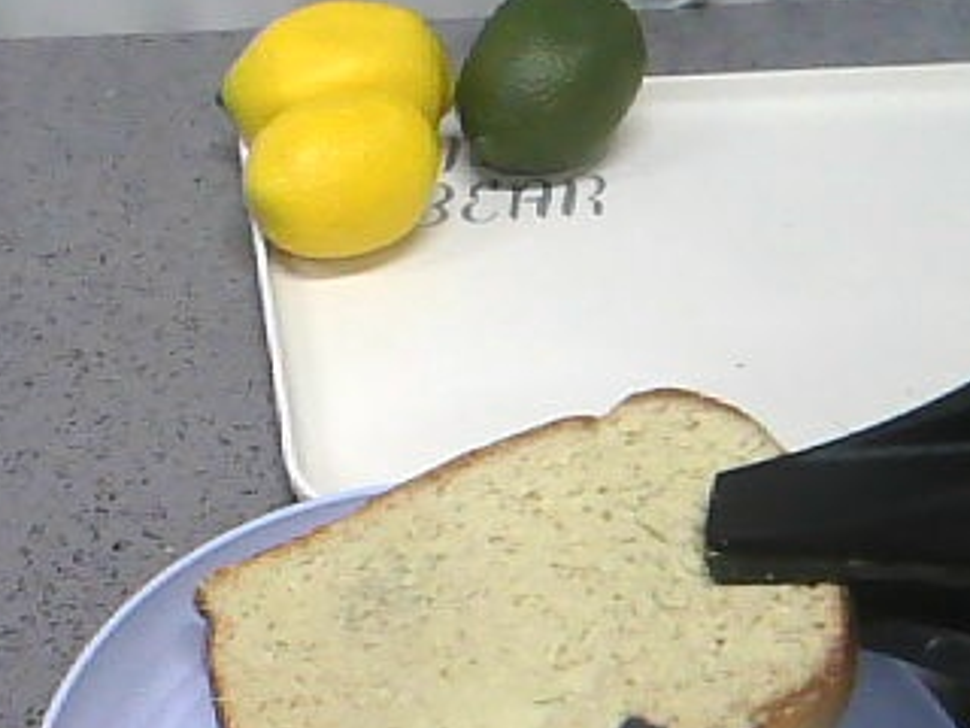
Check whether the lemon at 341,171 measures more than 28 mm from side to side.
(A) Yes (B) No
A
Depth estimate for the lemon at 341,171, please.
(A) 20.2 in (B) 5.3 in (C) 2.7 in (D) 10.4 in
A
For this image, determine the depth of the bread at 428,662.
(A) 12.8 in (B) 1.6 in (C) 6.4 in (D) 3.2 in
A
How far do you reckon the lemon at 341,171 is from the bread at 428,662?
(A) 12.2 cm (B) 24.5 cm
B
